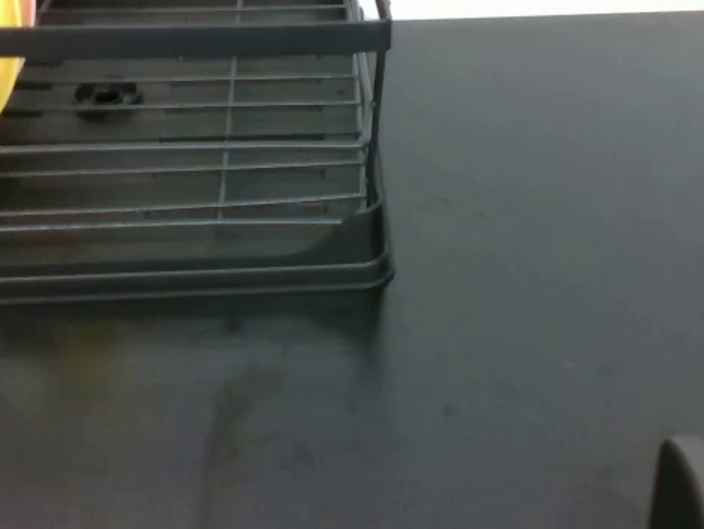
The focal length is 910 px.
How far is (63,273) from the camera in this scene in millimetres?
413

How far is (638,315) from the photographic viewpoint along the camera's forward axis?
1.323 feet

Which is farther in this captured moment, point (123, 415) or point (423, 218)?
point (423, 218)

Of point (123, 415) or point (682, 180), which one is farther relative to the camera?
point (682, 180)

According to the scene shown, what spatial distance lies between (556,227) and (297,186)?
13.1 centimetres

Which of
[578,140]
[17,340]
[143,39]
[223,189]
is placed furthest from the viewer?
[578,140]

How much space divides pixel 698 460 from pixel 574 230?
0.348 meters

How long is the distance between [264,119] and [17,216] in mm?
148

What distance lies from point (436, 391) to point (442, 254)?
84mm

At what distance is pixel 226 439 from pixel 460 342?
0.354ft

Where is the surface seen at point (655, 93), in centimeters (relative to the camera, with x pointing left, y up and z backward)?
(-17.8, 10.1, -53.5)

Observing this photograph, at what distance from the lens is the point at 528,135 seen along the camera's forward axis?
19.78 inches

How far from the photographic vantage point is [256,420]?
357 mm

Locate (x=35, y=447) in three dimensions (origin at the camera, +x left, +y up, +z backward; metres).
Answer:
(0.120, -0.069, -0.347)

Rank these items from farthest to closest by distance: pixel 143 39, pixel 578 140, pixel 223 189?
pixel 578 140 > pixel 223 189 > pixel 143 39

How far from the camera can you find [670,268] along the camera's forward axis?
425 mm

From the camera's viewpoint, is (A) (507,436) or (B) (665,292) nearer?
(A) (507,436)

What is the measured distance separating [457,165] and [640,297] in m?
0.123

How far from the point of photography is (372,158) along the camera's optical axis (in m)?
0.422

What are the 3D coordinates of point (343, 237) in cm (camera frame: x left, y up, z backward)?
(0.4, 1.3, -43.0)

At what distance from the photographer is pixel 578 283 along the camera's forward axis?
417 millimetres

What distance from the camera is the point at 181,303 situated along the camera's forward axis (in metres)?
0.405

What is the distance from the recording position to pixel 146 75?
539 millimetres
